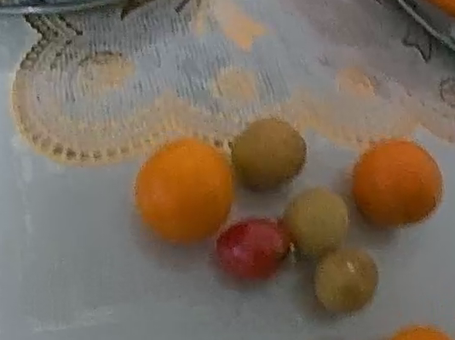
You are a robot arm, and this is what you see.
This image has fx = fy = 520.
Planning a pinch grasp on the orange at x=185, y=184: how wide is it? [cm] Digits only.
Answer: 3.3
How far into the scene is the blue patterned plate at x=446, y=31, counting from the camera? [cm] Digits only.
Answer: 25.1
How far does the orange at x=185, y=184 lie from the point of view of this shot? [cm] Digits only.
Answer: 16.9
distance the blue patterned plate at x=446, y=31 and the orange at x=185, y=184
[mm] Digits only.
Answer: 190
